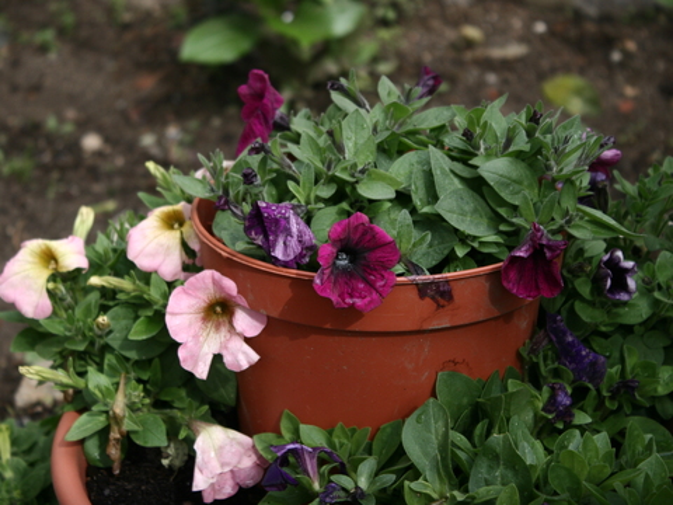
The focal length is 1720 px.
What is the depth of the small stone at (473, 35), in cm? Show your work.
Edge pixels: (459, 26), (484, 40)
Actual span ≈ 6.6 cm
Span in pixels = √((484 − 459)² + (40 − 26)²) = 29 px
Distance = focal length × actual span ÷ span in pixels = 1720 × 6.6 ÷ 29 = 391.4 cm
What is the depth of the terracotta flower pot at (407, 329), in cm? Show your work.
Edge pixels: (198, 238), (537, 314)
Actual span ≈ 25.0 cm
Span in pixels = √((537 − 198)² + (314 − 238)²) = 347 px
Distance = focal length × actual span ÷ span in pixels = 1720 × 25.0 ÷ 347 = 123.9 cm
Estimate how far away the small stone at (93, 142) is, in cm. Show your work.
Edge pixels: (80, 142), (104, 142)
Actual span ≈ 3.5 cm
Span in pixels = 104 − 80 = 24 px
Distance = focal length × actual span ÷ span in pixels = 1720 × 3.5 ÷ 24 = 250.8 cm
